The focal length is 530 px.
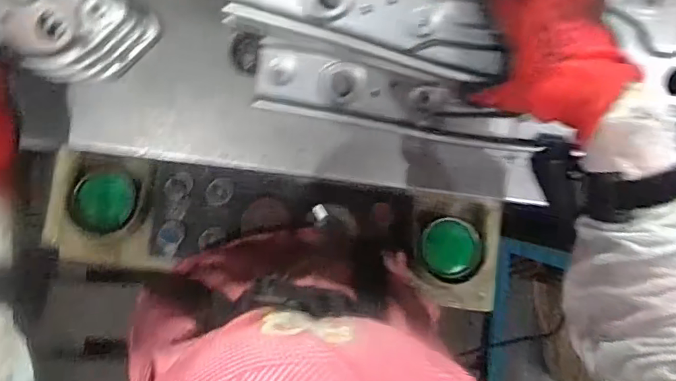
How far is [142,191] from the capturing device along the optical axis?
2.004 feet

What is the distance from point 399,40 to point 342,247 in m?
0.224

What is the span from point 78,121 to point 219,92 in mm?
140

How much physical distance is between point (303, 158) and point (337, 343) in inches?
9.99

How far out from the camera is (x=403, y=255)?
0.622 meters

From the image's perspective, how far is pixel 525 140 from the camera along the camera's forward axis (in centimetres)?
55.3

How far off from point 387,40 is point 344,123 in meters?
0.101

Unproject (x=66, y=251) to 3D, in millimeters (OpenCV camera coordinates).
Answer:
(-311, 70, 577)

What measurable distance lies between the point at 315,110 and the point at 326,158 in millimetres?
49

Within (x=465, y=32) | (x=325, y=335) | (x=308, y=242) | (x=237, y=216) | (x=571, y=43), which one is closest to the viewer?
(x=325, y=335)

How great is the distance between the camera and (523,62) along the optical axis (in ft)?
1.342

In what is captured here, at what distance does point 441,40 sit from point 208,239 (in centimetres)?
34.5

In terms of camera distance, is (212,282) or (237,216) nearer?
(212,282)

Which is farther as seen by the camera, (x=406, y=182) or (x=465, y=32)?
(x=406, y=182)

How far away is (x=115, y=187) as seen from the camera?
60.0 cm

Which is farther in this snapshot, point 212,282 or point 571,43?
point 212,282

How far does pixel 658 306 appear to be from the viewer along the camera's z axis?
14.74 inches

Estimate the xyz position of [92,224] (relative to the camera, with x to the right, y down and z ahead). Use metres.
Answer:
(-0.288, 0.040, 0.591)

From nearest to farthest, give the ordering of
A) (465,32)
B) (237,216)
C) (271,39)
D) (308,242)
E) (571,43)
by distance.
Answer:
(571,43), (465,32), (271,39), (308,242), (237,216)

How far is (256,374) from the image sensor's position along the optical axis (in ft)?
0.896

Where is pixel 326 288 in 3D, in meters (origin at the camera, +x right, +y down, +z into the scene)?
(-0.011, 0.083, 0.453)

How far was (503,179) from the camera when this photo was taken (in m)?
0.559

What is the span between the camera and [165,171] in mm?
619
